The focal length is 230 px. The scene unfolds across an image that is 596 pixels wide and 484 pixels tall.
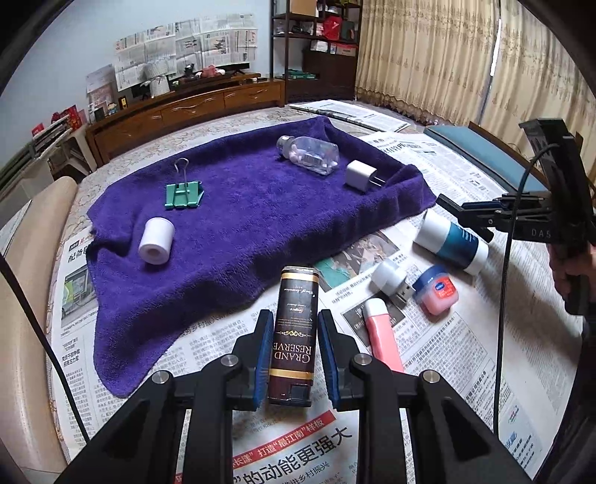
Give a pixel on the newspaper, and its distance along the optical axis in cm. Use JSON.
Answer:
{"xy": [447, 357], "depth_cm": 13.5}

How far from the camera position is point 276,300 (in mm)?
166

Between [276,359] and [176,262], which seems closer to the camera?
[276,359]

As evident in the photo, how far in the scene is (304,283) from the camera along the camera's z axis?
13.2 centimetres

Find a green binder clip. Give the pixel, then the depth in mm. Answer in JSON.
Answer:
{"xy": [183, 191], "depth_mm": 221}

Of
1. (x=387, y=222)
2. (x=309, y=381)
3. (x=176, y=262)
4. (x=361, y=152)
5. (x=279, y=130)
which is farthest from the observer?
(x=279, y=130)

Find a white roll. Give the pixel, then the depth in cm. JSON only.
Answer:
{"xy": [156, 241], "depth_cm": 16.3}

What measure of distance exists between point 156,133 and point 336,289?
2.062 meters

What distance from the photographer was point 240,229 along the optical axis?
20.6 cm

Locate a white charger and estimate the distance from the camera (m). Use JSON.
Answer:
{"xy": [361, 175], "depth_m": 0.234}

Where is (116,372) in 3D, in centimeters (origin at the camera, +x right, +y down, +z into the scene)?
(-12.6, 8.0, 11.0)

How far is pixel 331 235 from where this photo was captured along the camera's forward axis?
0.578 ft

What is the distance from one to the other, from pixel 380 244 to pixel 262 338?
0.152 metres

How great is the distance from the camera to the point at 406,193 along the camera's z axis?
0.688 feet

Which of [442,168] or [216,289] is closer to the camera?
[216,289]

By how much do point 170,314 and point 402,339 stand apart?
16.3 cm

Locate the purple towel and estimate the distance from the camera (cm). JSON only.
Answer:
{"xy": [242, 223], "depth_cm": 21.1}

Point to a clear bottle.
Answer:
(308, 154)

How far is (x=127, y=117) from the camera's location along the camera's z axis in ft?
3.966

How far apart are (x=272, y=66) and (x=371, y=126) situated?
2.308 m

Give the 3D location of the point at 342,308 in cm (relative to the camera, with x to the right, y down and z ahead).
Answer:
(3.5, 3.6, 16.3)

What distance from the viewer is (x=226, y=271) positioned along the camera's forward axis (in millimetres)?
140

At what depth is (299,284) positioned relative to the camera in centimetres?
13.1
